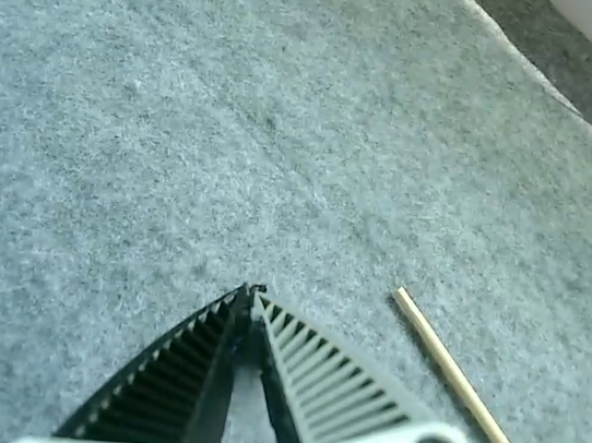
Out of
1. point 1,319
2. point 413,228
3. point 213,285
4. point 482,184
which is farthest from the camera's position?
point 482,184

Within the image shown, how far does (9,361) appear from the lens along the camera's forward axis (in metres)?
0.144

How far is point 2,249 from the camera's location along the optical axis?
15.6cm

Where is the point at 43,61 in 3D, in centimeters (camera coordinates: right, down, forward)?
(-9.9, -6.3, 19.1)

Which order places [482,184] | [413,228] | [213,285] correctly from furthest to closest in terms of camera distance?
[482,184], [413,228], [213,285]

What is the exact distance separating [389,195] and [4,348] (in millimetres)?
166

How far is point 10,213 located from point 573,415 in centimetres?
24.3

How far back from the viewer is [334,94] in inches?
9.80

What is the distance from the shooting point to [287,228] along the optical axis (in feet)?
0.666

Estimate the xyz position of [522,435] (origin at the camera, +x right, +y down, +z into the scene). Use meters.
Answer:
(0.093, 0.089, 0.206)

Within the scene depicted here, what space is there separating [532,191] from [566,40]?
162 mm

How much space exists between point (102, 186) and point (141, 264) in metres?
0.033

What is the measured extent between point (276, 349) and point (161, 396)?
0.090 ft

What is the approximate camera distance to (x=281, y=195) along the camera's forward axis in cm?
20.9

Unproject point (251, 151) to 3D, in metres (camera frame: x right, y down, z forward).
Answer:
(-0.019, -0.031, 0.213)

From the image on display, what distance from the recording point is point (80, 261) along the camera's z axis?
164 millimetres

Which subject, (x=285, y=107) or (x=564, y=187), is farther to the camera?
(x=564, y=187)

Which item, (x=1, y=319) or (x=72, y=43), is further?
(x=72, y=43)

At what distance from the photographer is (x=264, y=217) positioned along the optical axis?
0.658 feet

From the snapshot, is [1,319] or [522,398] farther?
[522,398]

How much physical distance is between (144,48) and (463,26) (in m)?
0.210

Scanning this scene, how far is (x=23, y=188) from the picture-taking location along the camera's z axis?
0.167 meters

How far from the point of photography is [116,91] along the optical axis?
19.8 cm
